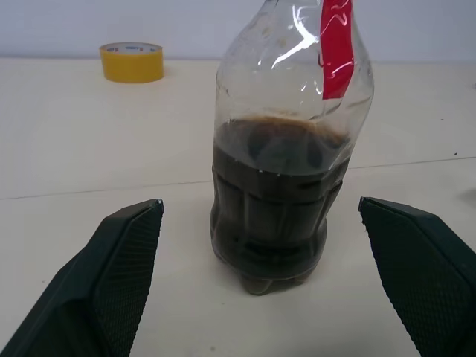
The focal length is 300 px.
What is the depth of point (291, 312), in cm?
15.2
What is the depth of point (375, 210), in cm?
9.2
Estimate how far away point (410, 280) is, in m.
0.074
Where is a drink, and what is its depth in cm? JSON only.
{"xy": [277, 186], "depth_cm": 11.8}
